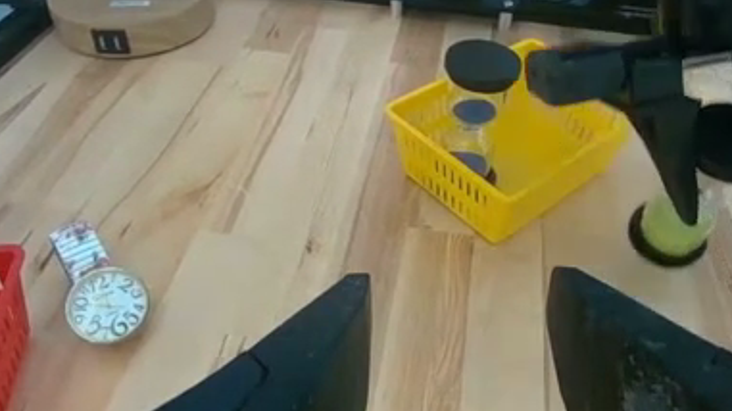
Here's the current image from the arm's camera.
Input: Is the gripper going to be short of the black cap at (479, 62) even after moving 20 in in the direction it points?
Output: No
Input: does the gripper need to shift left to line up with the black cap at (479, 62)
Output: No
